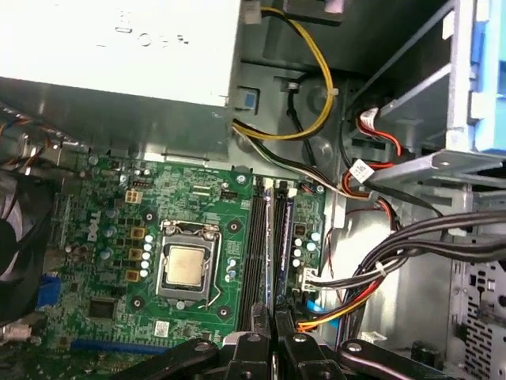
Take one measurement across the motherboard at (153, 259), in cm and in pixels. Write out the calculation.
Actual span ~ 20.5 cm
Edges: (59, 251), (296, 273)
Apparent span = sqrt((296 - 59)**2 + (273 - 251)**2) = 238 px
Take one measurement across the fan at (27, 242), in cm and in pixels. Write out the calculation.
Actual span ~ 9.2 cm
Edges: (27, 176), (27, 313)
Apparent span = 313 - 176 = 137 px
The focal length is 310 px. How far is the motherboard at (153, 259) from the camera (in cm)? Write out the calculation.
Distance = focal length * actual span / apparent span = 310 * 20.5 / 238 = 26.7 cm
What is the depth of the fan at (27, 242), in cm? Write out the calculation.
Distance = focal length * actual span / apparent span = 310 * 9.2 / 137 = 20.8 cm
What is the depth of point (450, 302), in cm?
30.9
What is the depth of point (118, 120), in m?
0.191
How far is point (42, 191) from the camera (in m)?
0.211
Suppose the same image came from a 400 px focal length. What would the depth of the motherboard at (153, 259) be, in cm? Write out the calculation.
Distance = focal length * actual span / apparent span = 400 * 20.5 / 238 = 34.5 cm
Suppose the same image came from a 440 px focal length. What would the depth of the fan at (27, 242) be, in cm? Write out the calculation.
Distance = focal length * actual span / apparent span = 440 * 9.2 / 137 = 29.5 cm
